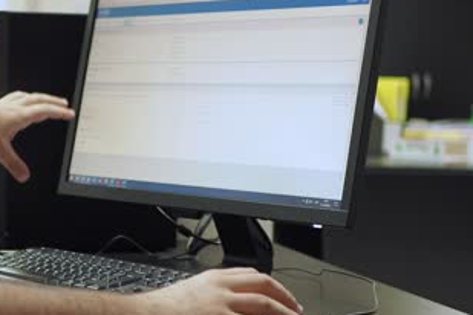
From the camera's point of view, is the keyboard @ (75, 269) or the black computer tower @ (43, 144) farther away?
The black computer tower
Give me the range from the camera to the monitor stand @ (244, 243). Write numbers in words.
Two hundred thirteen centimetres
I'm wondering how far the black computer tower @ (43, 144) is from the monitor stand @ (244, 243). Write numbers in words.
Thirty-nine centimetres
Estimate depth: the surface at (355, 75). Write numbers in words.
One hundred ninety-four centimetres
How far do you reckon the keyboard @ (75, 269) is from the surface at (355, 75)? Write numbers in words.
Forty-seven centimetres
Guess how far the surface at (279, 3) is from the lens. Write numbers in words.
Two hundred three centimetres
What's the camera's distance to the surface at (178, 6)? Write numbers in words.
Two hundred fifteen centimetres
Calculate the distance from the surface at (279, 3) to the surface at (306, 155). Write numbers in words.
Twenty-two centimetres
